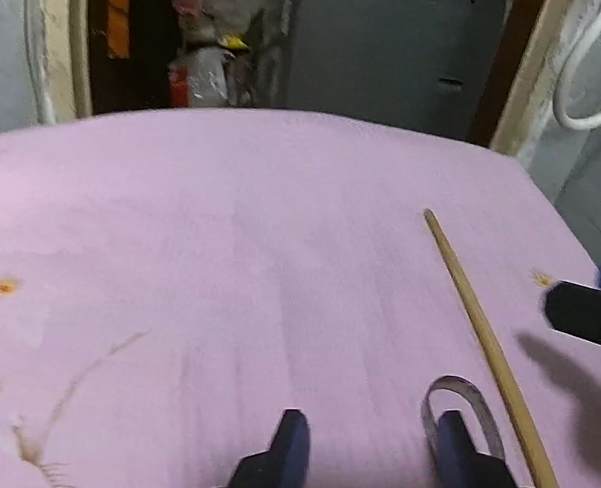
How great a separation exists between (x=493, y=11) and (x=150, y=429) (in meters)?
1.059

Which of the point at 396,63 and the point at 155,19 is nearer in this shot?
the point at 396,63

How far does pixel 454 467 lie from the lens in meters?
0.084

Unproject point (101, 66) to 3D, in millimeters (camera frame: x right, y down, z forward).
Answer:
(-327, -293, 568)

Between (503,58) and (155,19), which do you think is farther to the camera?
(155,19)

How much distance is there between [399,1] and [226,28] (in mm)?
1030

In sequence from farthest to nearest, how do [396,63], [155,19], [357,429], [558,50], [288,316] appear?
1. [155,19]
2. [396,63]
3. [558,50]
4. [288,316]
5. [357,429]

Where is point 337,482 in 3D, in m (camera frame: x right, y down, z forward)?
(0.009, 0.070, 0.108)

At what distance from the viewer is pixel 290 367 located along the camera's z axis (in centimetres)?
13.9

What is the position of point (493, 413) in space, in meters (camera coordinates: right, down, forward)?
(0.069, 0.060, 0.129)

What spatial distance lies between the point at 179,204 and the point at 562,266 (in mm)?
211

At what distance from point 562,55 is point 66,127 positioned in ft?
2.144

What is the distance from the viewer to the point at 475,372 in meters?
0.142

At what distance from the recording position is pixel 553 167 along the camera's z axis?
634 mm

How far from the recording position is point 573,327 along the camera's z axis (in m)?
0.122

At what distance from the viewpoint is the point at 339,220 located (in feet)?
0.670

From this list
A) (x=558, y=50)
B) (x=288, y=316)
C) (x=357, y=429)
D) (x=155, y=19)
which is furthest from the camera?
(x=155, y=19)

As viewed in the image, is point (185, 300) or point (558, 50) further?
point (558, 50)

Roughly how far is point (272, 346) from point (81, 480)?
83 mm

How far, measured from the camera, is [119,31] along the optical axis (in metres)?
1.111

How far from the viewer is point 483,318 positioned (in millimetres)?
163

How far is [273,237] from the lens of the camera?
0.619 ft
